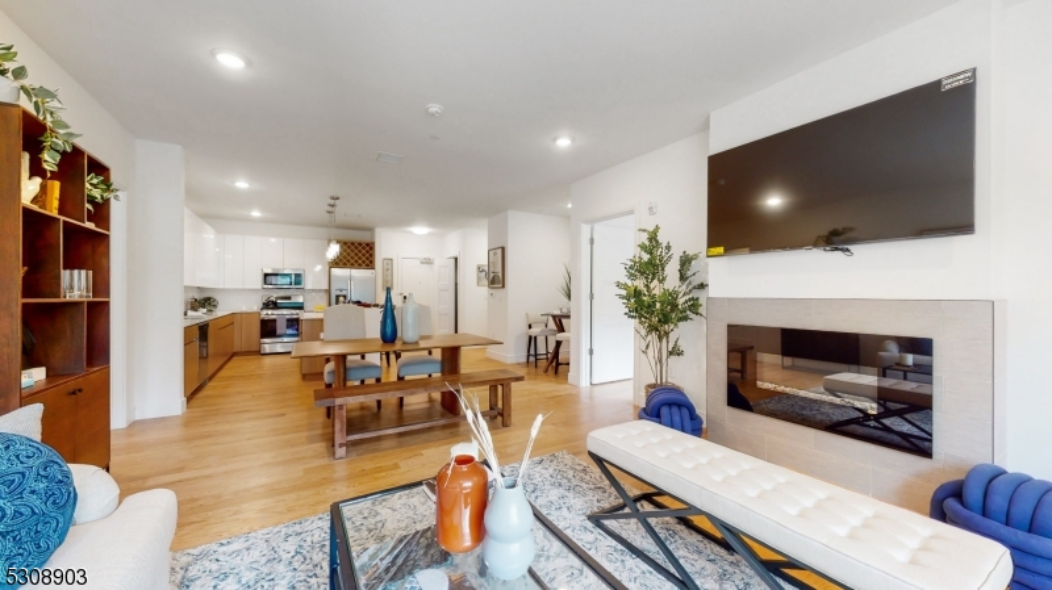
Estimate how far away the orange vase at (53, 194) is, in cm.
193.4
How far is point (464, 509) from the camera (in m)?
1.153
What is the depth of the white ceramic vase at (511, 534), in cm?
108.3
